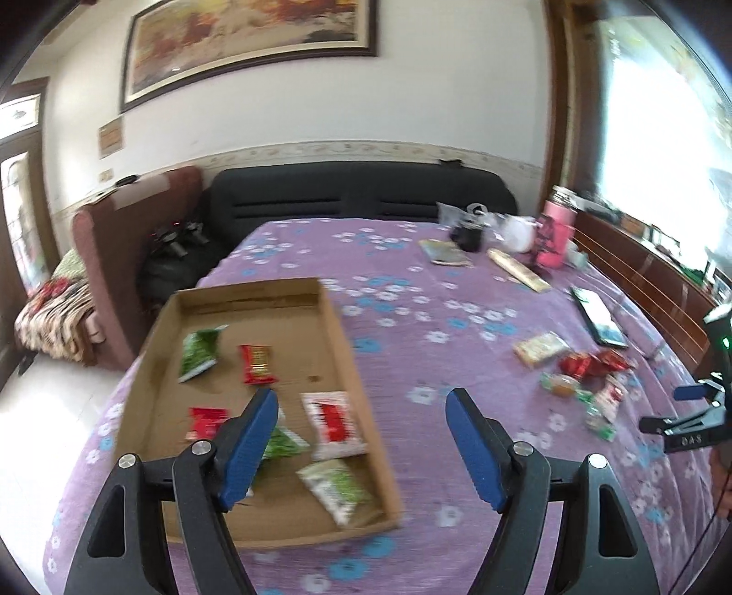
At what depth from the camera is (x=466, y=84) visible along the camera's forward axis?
1237mm

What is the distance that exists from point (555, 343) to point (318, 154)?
5.432ft

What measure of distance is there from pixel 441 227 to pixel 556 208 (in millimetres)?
303

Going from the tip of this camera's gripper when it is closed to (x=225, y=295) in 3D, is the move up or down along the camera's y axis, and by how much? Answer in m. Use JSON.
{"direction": "up", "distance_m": 0.061}

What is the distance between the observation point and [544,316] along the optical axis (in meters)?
0.373

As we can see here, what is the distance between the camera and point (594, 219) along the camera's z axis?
3.042 feet

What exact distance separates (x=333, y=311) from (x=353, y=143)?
1.565 m

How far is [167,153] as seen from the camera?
137.0 centimetres

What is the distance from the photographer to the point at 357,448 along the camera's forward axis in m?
0.196

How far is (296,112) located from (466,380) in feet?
5.790

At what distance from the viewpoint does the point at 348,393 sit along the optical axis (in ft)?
0.812

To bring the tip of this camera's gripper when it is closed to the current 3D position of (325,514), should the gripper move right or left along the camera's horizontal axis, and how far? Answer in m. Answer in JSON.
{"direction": "left", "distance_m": 0.025}

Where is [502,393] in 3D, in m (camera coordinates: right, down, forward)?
(0.146, 0.081, 0.258)

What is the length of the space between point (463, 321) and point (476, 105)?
5.808 feet

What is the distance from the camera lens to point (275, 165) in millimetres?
1455

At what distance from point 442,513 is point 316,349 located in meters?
0.208

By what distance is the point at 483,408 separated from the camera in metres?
0.244

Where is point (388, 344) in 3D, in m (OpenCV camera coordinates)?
(0.030, 0.033, 0.319)

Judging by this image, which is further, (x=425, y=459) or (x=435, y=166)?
(x=435, y=166)

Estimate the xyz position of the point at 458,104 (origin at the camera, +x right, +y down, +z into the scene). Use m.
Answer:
(0.607, -1.330, 1.323)

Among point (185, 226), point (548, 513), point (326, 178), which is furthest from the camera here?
point (326, 178)

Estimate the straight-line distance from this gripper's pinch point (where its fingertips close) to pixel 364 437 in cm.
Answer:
9.5

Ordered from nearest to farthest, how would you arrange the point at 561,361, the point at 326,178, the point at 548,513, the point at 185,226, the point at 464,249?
the point at 548,513 < the point at 561,361 < the point at 464,249 < the point at 185,226 < the point at 326,178

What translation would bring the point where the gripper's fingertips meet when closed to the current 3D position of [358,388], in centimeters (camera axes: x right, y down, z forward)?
(-0.2, 2.4, 9.2)

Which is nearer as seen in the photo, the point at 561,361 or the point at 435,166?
the point at 561,361

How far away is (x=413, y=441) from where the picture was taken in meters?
0.217

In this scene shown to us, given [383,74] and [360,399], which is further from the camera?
[383,74]
